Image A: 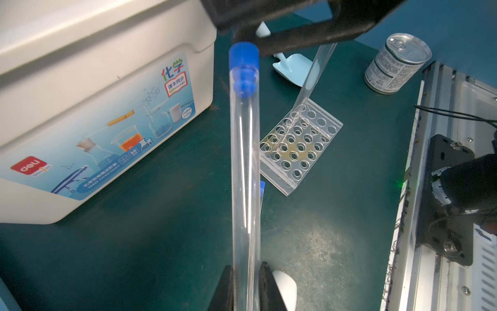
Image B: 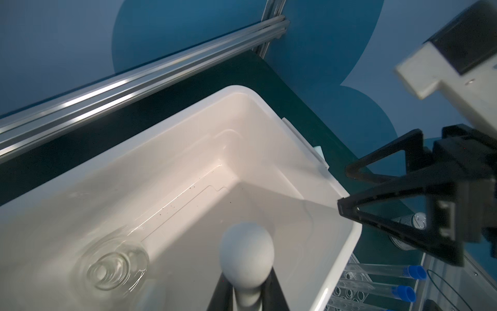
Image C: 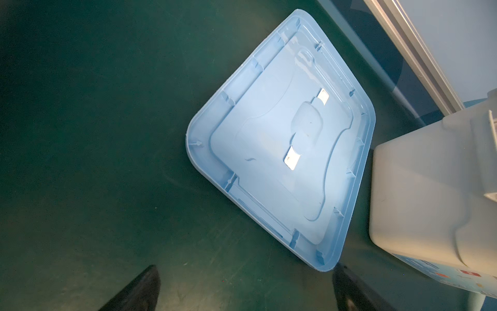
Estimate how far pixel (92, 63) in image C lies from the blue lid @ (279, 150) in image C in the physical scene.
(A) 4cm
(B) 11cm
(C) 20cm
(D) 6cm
(C)
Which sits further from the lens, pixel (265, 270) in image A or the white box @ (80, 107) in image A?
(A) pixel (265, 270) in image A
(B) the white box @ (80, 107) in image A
(B)
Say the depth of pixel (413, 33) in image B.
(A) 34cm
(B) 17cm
(A)
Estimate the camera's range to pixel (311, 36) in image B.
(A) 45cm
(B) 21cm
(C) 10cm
(A)
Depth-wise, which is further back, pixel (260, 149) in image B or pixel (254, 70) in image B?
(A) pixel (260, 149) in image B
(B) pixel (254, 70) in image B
(B)
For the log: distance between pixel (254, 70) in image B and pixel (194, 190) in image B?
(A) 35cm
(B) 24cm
(A)
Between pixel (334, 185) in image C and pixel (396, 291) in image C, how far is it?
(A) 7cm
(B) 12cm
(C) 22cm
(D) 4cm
(C)
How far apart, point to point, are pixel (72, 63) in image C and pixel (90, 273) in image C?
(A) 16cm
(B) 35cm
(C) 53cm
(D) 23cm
(A)
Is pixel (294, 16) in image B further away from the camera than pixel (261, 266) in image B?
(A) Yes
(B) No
(A)
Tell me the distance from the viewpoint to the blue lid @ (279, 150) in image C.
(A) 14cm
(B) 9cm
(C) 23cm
(C)
